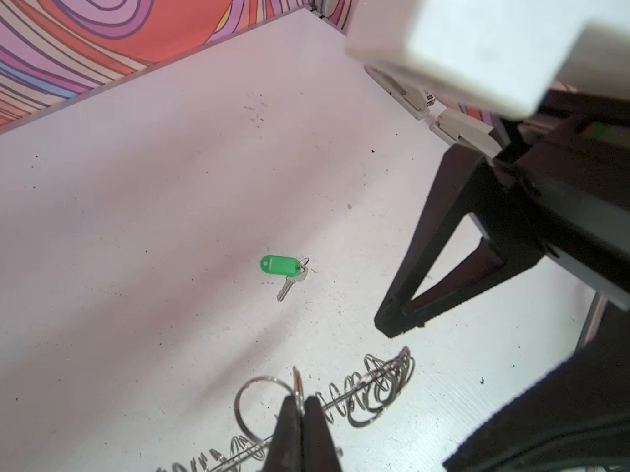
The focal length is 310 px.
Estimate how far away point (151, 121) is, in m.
0.457
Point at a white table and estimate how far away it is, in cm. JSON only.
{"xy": [96, 258], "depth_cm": 34.7}
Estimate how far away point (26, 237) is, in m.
0.348
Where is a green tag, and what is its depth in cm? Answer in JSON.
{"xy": [280, 264], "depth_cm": 37.4}
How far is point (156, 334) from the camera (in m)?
0.319
